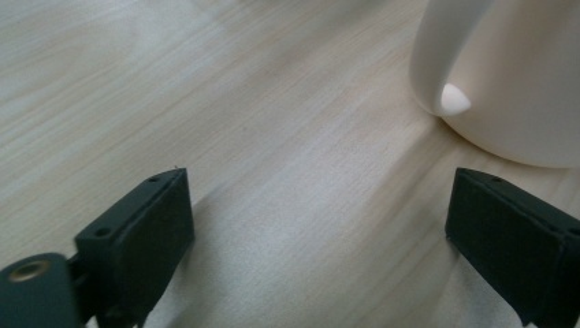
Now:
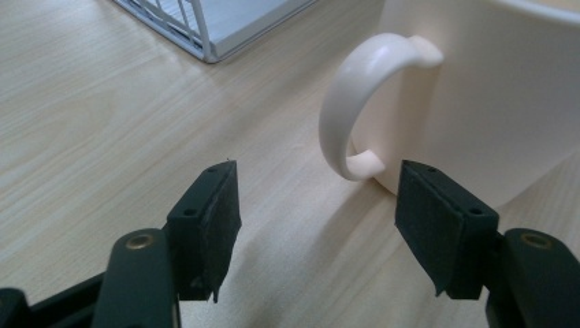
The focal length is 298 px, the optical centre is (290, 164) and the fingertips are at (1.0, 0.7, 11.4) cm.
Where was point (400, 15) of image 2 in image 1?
out of view
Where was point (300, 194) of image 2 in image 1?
[354, 139]
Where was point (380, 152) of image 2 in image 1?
[467, 88]
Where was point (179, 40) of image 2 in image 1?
out of view
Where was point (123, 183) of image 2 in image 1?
[149, 117]
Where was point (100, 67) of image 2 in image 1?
out of view
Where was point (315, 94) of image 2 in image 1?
[371, 29]
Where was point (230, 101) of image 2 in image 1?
[271, 33]
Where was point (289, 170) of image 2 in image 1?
[341, 110]
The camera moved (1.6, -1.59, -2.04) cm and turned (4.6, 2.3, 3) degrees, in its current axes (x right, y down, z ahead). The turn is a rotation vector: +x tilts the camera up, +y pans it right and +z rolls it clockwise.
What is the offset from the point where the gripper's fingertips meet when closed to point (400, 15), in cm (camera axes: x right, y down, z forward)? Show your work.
In image 1: out of view, so can't triangulate
Estimated depth ≈ 8.3 cm
Right of the camera = (x - centre x) · depth / focal length = (400 - 290) · 8.3 / 298 = 3.1 cm
Down from the camera = (y - centre y) · depth / focal length = (15 - 164) · 8.3 / 298 = -4.2 cm
From the fingertips = (right, down, depth) - fingertips = (3.1, -4.2, 8.3) - (1.0, 0.7, 11.4) = (2.1, -4.9, -3.1) cm
Between the fingers? no
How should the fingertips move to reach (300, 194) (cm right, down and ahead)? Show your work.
In image 1: (354, 139)
Lens distortion: small
With the camera's turn undone = (354, 139) rotated by (-4.6, -2.3, -3) degrees = (341, 160)
Disparity in x = 341 - 300 = 41 px
Pixels from centre = 341 - 290 = 51 px
Depth = (focal length · move right - pixels from centre · move ahead) / disparity = (298 · 1.6 - 51 · (-2.04)) / 41 = (476.8 - (-104.04)) / 41 = 580.84 / 41 = 14.2 cm
Right of the camera = (x - centre x) · depth / focal length = (300 - 290) · 14.2 / 298 = 0.5 cm
Down from the camera = (y - centre y) · depth / focal length = (194 - 164) · 14.2 / 298 = 1.4 cm
From the fingertips = (right, down, depth) - fingertips = (0.5, 1.4, 14.2) - (1.0, 0.7, 11.4) = (-0.5, 0.7, 2.8) cm
Between the fingers? no
